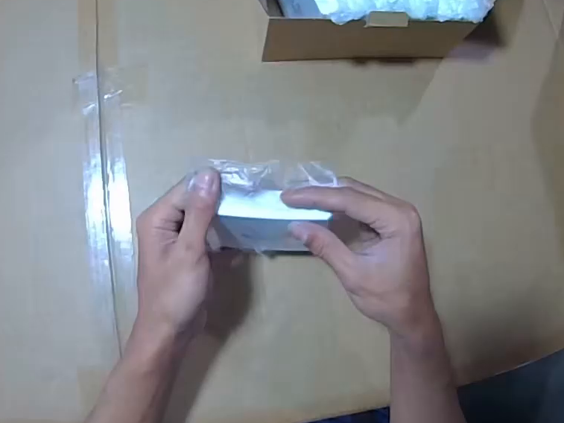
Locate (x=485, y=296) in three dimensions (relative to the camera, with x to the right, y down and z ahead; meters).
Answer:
(0.222, 0.095, 0.460)

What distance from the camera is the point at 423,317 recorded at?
12.79 inches

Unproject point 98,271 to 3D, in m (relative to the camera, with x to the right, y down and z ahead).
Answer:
(-0.176, 0.061, 0.420)

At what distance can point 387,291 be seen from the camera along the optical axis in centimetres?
31.7

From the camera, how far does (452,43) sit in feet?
1.60

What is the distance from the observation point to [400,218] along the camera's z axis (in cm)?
31.0

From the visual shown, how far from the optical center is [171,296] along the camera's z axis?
0.30m

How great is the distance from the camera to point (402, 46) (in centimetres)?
48.1

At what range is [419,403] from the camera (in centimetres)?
34.7

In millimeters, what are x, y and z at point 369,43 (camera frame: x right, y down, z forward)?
(100, -179, 471)

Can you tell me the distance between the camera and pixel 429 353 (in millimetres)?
334

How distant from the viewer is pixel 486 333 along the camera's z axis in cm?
45.4
